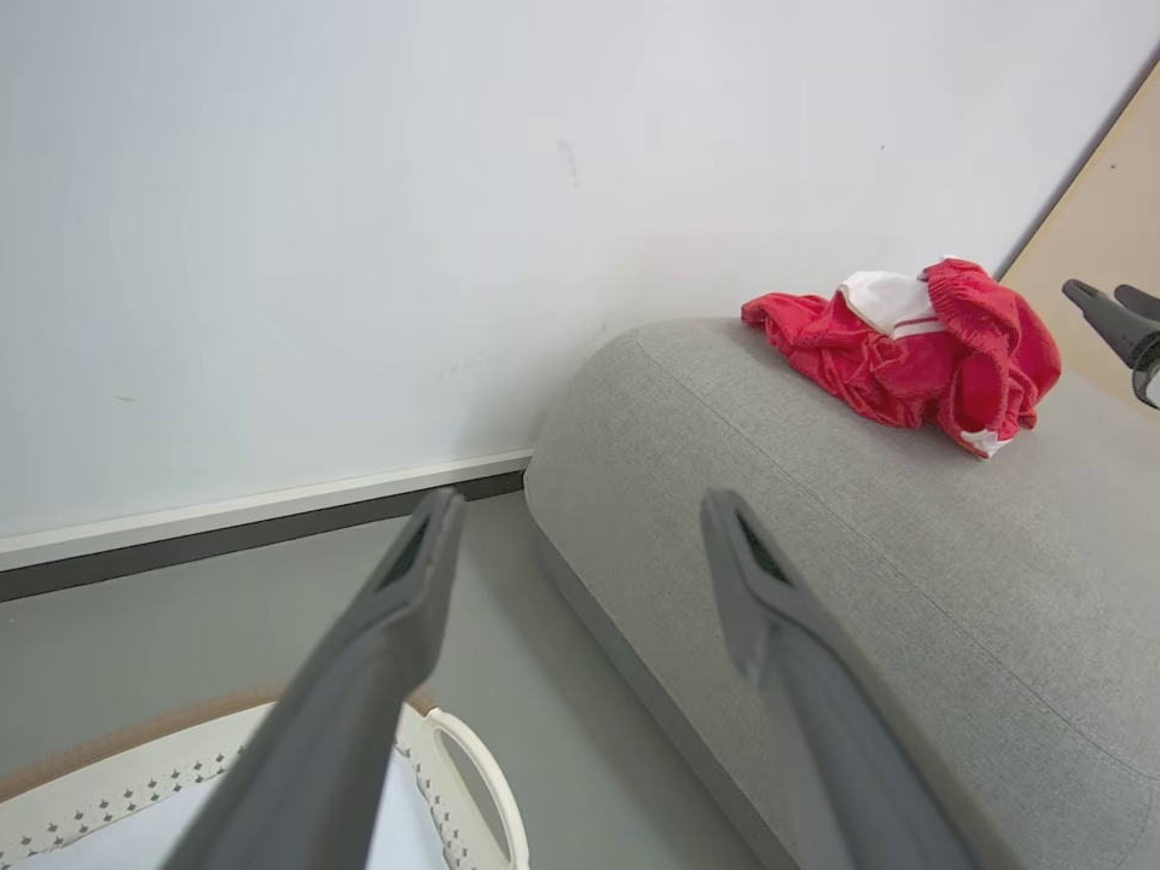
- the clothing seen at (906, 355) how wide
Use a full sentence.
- The width across the clothing seen at (906, 355) works out to 131 millimetres.
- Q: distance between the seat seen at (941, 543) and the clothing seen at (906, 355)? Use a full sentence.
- Between the seat seen at (941, 543) and the clothing seen at (906, 355), the distance is 149 millimetres.
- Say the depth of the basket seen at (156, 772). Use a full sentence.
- The range from the camera to the basket seen at (156, 772) is 337 millimetres.
